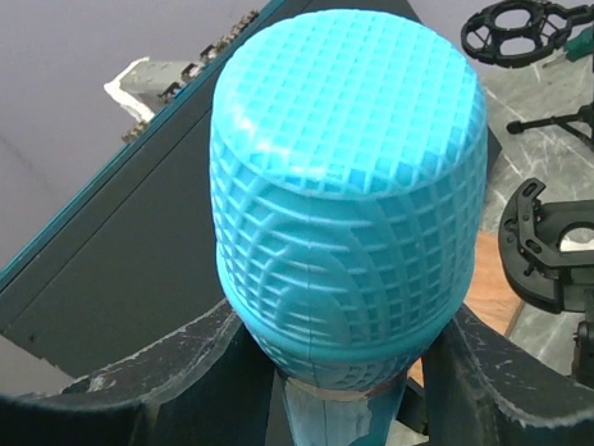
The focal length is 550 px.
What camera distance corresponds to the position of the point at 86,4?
24.86 inches

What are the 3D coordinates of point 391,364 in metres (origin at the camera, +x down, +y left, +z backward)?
(0.025, -0.017, -0.097)

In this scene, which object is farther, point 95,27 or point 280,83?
point 95,27

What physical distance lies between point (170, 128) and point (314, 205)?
34.6 cm

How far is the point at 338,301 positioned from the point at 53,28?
664mm

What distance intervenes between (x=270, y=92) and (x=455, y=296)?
0.046 m

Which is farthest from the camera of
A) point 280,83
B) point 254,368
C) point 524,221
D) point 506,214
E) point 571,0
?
point 571,0

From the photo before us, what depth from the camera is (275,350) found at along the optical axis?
0.097 m

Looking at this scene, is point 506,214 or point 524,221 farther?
point 506,214

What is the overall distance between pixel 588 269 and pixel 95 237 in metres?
0.301

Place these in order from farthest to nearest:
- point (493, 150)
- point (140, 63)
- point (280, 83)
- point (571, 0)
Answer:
point (571, 0) → point (493, 150) → point (140, 63) → point (280, 83)

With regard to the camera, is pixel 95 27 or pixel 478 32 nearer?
pixel 478 32

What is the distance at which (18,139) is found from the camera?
0.727 metres

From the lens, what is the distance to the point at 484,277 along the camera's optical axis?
1.772ft

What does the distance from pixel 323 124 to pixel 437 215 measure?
0.77 inches

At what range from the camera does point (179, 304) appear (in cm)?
39.3

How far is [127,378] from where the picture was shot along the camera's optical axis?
0.084 m

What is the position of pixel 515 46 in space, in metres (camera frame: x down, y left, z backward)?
(-0.196, -0.242, -0.585)

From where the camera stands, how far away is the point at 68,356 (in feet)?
1.160

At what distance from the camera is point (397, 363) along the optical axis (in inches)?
3.84

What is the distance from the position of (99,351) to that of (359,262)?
0.325 m

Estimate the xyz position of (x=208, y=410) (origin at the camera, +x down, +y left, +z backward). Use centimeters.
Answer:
(2.6, 1.2, -8.0)

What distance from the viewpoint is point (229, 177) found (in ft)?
0.246
